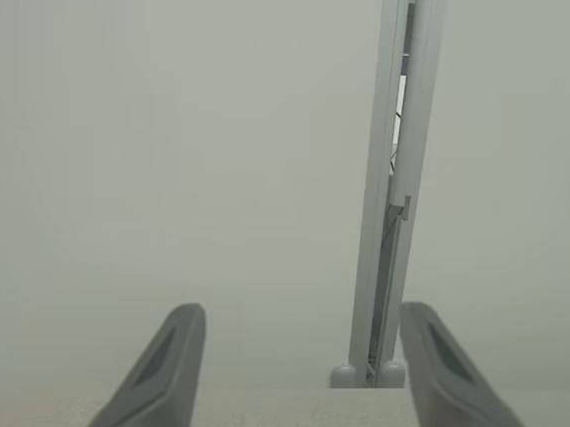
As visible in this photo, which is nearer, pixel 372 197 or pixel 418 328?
pixel 418 328

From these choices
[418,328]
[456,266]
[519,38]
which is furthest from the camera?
[456,266]

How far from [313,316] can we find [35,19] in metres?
0.512

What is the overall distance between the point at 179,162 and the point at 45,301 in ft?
0.924

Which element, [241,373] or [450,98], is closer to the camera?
[450,98]

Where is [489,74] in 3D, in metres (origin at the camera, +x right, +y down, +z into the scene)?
(0.262, -0.177, 0.642)

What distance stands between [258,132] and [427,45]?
238mm

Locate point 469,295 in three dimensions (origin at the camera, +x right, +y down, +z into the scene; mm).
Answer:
(276, 122, 710)

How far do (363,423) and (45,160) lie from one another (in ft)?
1.699

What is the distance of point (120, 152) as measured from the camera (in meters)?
0.653

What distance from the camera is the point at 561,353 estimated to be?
2.388 ft

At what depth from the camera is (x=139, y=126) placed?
646 millimetres

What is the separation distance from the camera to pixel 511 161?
0.665 m

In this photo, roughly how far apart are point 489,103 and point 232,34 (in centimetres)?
33.7

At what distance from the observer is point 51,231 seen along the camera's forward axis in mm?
675

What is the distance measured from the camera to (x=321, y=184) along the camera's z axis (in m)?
0.665

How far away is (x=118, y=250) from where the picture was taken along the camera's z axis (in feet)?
2.239

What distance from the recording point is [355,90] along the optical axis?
0.639 m

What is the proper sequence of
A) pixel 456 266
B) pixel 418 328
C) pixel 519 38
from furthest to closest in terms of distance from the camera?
pixel 456 266 → pixel 519 38 → pixel 418 328

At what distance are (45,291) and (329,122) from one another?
17.99 inches

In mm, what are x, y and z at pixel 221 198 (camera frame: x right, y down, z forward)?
(-84, -19, 666)

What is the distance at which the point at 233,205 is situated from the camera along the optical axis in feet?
2.196
